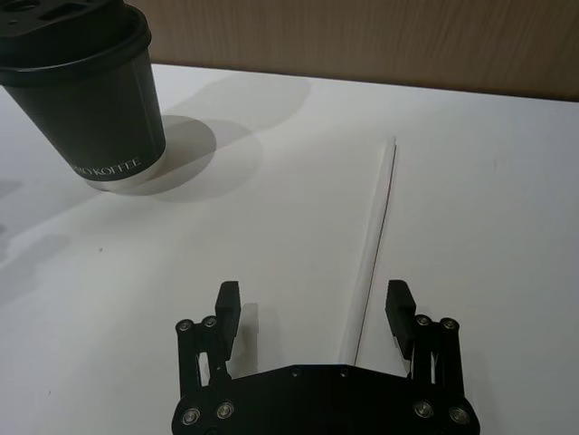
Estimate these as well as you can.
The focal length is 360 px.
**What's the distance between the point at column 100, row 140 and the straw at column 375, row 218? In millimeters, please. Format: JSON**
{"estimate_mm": 178}

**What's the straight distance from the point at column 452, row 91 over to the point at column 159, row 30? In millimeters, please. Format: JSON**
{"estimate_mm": 286}

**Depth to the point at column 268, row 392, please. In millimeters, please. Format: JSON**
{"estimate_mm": 109}

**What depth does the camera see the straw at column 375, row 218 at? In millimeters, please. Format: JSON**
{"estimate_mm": 237}

